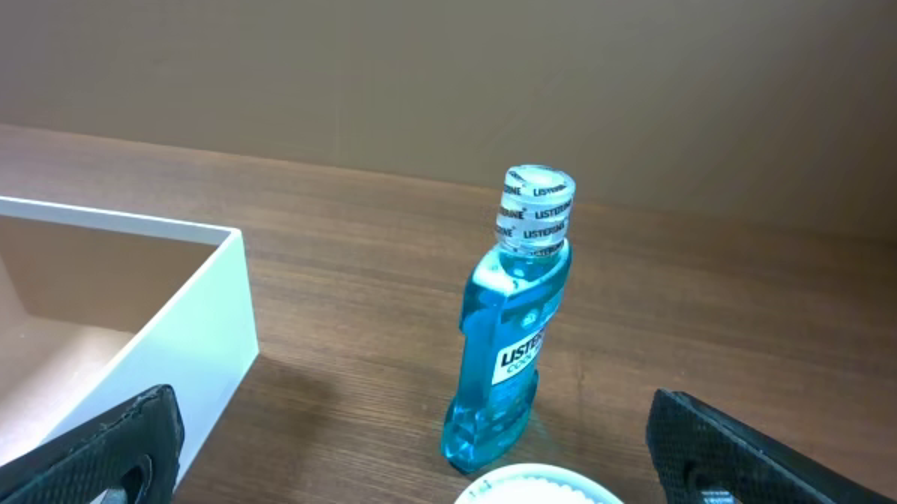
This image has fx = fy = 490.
sideways move needed to align with the box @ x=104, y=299 in cm? 22.8 to the left
Tell me which way, left or right, the TCP should go for the bottle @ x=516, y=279. right
how far ahead of the gripper tips is the box along its axis
[cm] Number only. 21.4
Along the approach axis only, how far from the fingertips to the bottle in cm? Number only. 11.8
